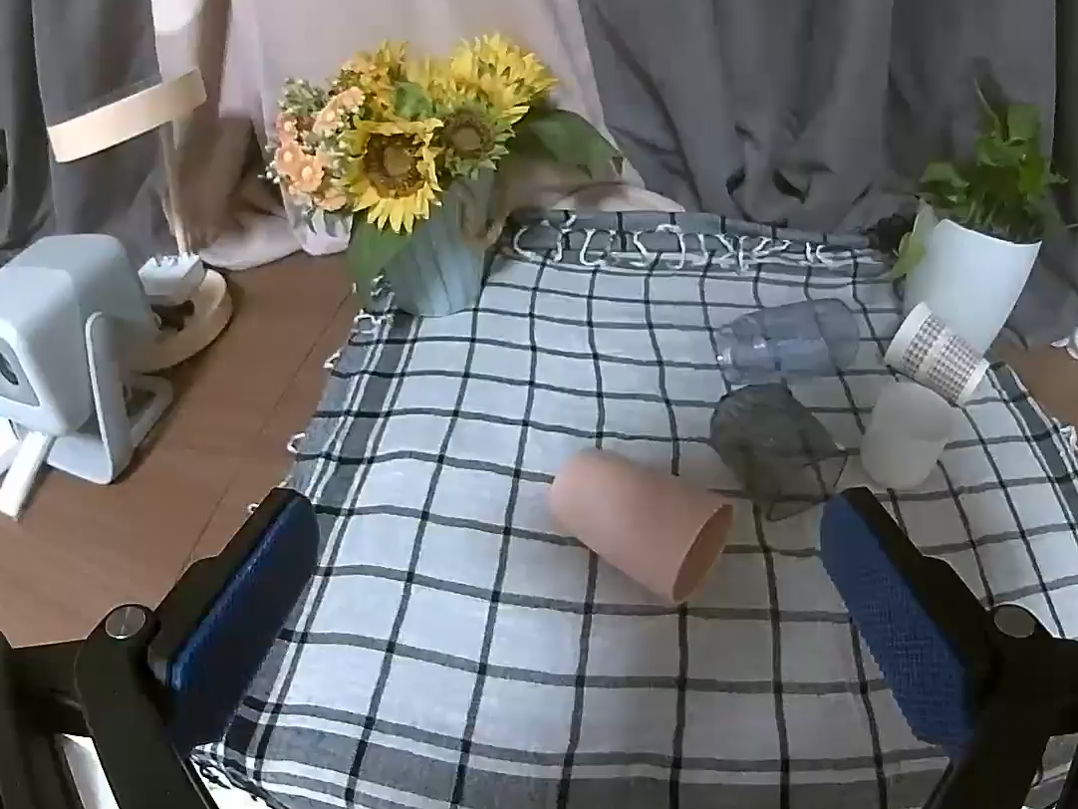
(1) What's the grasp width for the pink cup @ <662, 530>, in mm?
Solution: Probably around 64 millimeters.
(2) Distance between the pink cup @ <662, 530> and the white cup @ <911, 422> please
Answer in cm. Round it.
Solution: 22 centimeters
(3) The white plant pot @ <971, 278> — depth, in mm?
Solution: The white plant pot @ <971, 278> sits about 490 millimeters away.
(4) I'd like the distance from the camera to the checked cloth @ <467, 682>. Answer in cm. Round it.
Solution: 31 centimeters, roughly.
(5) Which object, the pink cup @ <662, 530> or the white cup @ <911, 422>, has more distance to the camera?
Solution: The white cup is farther.
